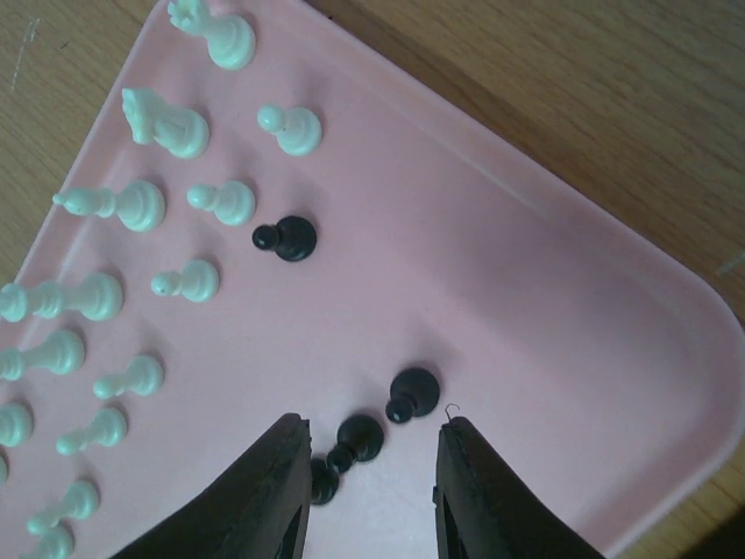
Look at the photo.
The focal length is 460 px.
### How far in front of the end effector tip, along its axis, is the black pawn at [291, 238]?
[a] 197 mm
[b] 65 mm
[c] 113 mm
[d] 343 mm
[b] 65 mm

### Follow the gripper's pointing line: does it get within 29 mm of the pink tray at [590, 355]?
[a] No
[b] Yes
[a] No

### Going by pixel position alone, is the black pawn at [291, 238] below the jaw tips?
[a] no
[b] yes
[a] no

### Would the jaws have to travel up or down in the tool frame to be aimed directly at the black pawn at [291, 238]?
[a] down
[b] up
[b] up

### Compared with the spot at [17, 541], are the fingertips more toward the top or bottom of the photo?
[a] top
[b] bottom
[a] top

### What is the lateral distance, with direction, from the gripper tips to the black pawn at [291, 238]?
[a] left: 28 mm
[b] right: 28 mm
[a] left: 28 mm

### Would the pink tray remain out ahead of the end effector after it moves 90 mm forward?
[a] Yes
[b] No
[b] No

